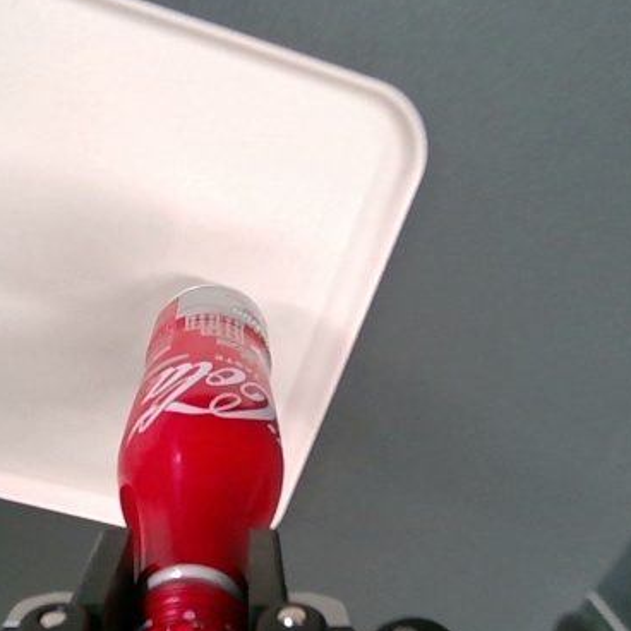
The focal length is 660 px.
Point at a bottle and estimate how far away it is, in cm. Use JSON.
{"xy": [201, 453], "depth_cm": 17.4}
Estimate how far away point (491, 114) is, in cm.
30.3
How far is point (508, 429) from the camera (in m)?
0.369
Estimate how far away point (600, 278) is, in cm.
33.7
